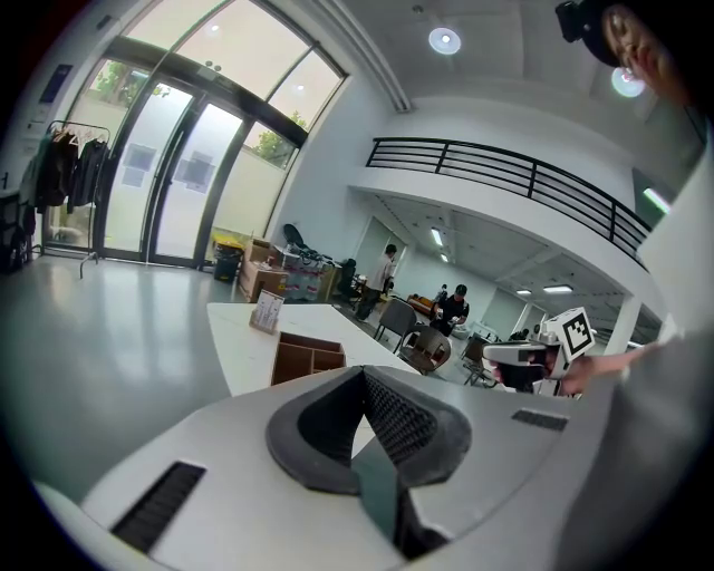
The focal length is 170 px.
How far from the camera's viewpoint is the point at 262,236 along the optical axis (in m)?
2.715

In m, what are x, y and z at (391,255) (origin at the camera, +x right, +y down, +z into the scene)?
(0.557, -0.521, 3.012)

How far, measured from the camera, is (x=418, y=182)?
7.963 ft

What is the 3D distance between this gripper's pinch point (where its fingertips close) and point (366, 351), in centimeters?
69.3

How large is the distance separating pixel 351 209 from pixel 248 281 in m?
2.680

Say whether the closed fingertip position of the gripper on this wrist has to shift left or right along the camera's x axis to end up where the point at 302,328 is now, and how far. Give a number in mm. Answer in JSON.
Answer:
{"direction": "left", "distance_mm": 262}

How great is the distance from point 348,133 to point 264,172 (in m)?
1.783

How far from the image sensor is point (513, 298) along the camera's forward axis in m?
3.822

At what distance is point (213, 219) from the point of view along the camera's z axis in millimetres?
1917

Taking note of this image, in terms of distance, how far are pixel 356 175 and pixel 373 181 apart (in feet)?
1.650

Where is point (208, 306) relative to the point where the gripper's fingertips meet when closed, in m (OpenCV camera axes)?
(-0.599, 0.031, 0.412)

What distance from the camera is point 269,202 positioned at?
99.86 inches

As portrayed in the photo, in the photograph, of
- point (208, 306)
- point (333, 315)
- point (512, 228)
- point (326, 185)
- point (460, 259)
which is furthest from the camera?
point (460, 259)

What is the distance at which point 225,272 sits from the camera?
2.155 meters

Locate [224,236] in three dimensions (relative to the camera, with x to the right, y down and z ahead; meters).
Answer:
(-2.153, -0.758, 2.211)

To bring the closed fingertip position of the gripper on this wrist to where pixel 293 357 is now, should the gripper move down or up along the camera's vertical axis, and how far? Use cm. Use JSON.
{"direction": "down", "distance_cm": 14.4}

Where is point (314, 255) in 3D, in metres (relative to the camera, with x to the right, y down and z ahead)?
(-0.761, -0.472, 2.700)

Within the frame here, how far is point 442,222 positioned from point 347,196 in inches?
89.10

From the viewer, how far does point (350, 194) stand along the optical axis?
3.430 m

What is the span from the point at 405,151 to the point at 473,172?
142.2cm

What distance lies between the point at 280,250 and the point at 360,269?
2.956 m

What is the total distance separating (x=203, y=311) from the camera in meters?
1.418

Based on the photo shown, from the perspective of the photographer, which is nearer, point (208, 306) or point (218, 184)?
point (208, 306)

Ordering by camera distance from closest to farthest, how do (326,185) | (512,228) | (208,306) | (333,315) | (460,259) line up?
(208,306)
(333,315)
(512,228)
(326,185)
(460,259)

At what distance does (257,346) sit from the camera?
1.598 feet

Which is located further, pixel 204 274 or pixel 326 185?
pixel 326 185

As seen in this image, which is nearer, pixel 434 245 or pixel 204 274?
pixel 204 274
